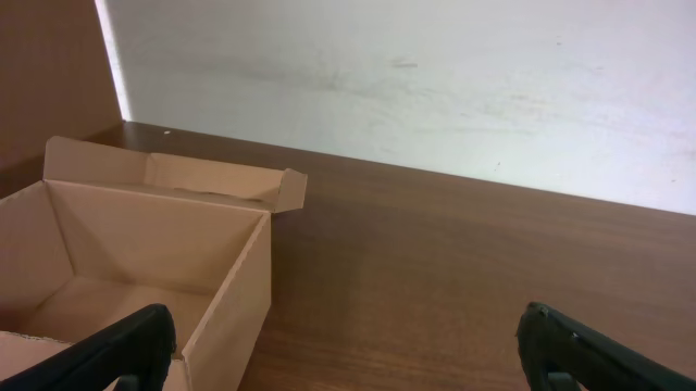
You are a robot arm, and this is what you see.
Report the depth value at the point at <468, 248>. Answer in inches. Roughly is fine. 17 in.
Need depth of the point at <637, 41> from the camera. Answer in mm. 478 mm.
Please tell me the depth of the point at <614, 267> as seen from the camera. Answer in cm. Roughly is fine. 43 cm.
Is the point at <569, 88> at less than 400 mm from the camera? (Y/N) N.
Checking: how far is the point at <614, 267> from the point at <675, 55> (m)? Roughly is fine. 0.31 m.
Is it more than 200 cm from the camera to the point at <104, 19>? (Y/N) N.
